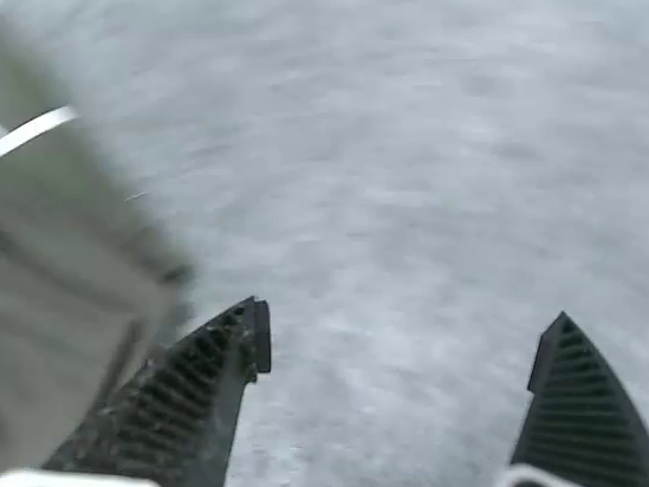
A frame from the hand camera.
**What's the camera depth reading for the spot at pixel (167, 458)?**
84mm

**Straight-line distance, the spot at pixel (473, 221) to the spot at pixel (401, 75)?**
66mm

**Which object lies further away from the lens, the spot at pixel (305, 11) or the spot at pixel (240, 326)?**
the spot at pixel (305, 11)

**How far is the spot at pixel (305, 11) to the spot at pixel (255, 38)?**
22mm

**Depth reading at the spot at pixel (473, 221)?**
222mm

**Is the spot at pixel (401, 75) nearer than 100mm to the camera or not?**
no

